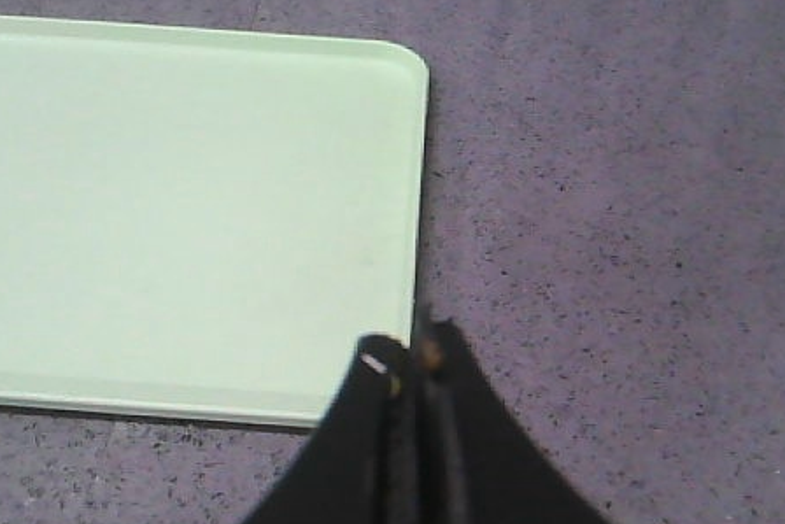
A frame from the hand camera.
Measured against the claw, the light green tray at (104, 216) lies left.
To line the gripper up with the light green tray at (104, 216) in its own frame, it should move 143 mm left and 98 mm down.
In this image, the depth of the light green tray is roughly 410 mm.
